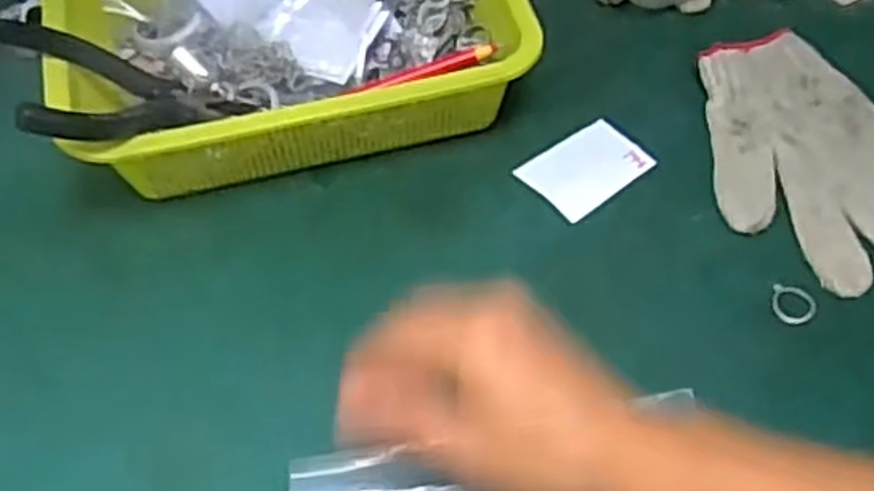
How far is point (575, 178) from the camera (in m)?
0.57
